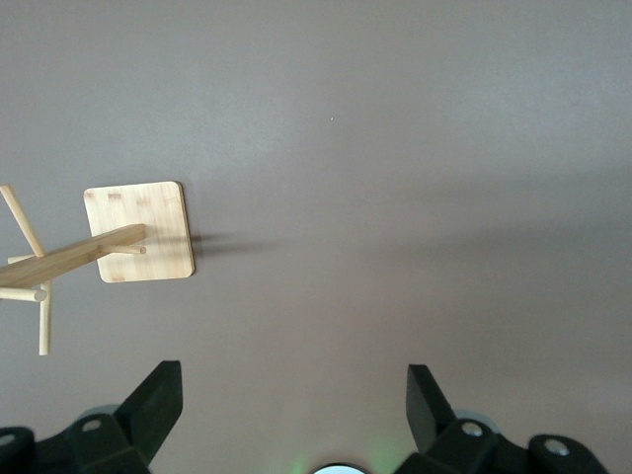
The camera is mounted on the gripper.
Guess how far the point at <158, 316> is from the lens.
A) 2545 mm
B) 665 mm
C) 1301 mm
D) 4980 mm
B)
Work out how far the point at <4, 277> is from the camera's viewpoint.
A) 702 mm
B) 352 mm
B)
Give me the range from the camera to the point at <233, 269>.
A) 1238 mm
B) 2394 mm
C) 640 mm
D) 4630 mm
C)
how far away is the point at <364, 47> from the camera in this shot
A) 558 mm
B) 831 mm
A)
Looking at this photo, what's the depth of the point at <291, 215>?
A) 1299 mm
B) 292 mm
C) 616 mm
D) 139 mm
C)
